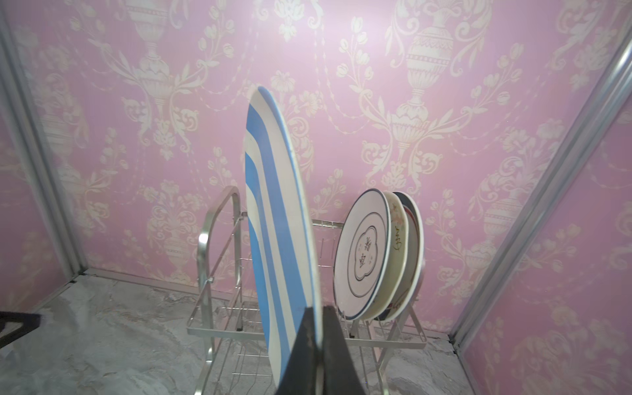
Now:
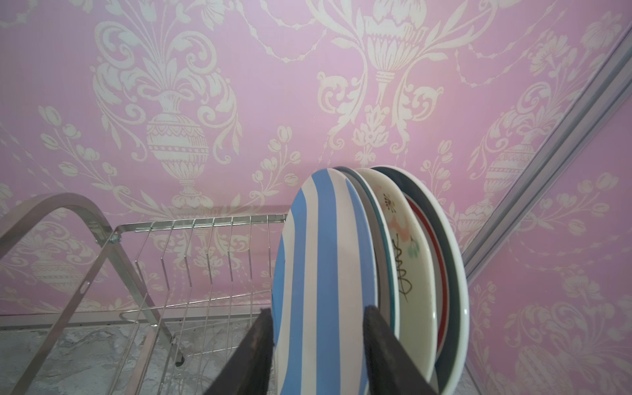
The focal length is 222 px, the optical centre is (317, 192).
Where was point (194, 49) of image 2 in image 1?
[298, 125]
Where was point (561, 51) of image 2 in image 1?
[523, 139]
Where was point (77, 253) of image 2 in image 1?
[193, 236]
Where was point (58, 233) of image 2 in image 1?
[190, 220]
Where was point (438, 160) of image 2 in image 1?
[443, 203]
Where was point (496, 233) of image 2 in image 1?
[500, 271]
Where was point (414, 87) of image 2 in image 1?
[423, 153]
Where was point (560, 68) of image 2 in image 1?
[525, 149]
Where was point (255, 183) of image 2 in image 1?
[314, 203]
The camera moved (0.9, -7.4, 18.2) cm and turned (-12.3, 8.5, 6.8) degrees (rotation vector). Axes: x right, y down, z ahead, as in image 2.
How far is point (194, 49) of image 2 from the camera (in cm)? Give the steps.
Match in image 1: (298, 125)
Lens distortion: small, but non-square pixels can throw off triangulation
Depth ≈ 26.0 cm
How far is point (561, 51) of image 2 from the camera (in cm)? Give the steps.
Match in image 1: (523, 139)
Lens distortion: small, but non-square pixels can throw off triangulation
Depth ≈ 30.0 cm
